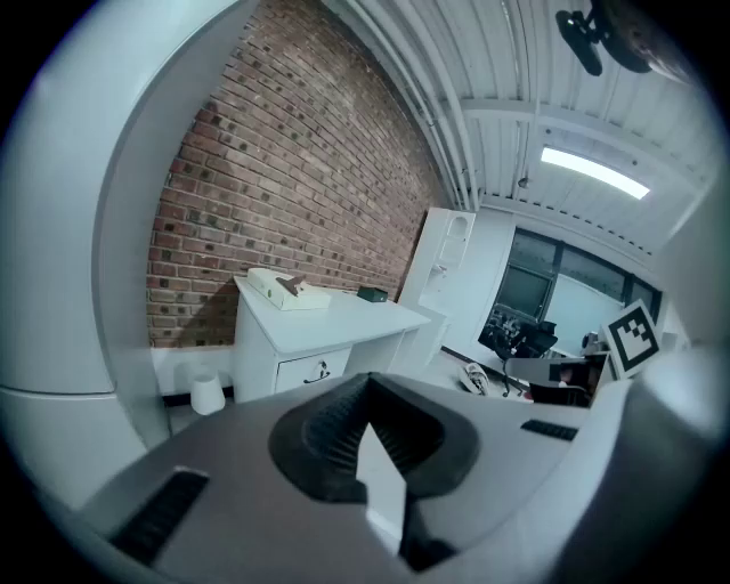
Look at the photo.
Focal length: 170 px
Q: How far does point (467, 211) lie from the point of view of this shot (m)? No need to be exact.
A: Point (467, 211) sits about 2.70 meters away.
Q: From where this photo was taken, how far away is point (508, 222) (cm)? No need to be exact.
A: The depth is 242 centimeters.
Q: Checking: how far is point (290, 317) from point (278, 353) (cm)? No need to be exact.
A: 14 centimeters
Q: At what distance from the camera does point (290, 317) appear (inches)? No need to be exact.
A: Point (290, 317) sits about 21 inches away.
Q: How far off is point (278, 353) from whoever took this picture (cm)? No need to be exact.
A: That's 41 centimeters.
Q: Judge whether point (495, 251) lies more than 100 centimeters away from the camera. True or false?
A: True
